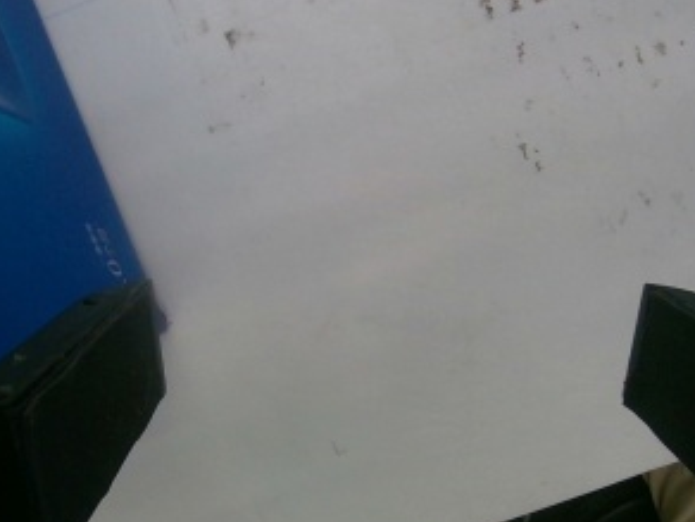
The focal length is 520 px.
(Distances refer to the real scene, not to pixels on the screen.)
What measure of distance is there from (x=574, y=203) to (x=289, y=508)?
199 millimetres

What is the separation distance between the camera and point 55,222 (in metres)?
0.187

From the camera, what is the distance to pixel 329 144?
0.241m

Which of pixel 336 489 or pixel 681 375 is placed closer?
pixel 681 375

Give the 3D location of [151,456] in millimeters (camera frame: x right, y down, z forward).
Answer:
(-96, 95, 248)

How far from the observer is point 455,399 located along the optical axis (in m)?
0.245

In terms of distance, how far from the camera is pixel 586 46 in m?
0.238

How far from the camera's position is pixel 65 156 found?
211mm

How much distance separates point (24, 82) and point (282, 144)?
106mm

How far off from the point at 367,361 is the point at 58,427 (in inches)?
7.37

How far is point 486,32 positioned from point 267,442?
0.715ft

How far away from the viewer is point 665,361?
8.8cm

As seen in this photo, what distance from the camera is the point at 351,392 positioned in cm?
24.6

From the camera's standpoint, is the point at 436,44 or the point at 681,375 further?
the point at 436,44

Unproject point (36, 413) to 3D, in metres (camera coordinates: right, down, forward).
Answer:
(-0.037, 0.018, 0.061)

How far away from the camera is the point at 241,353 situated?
0.246 meters

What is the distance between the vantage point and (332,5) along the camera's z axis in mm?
239

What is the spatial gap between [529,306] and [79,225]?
0.650ft

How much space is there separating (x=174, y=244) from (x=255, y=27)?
0.108 metres

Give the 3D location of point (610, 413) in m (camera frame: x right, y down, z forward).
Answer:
(0.125, 0.072, 0.244)
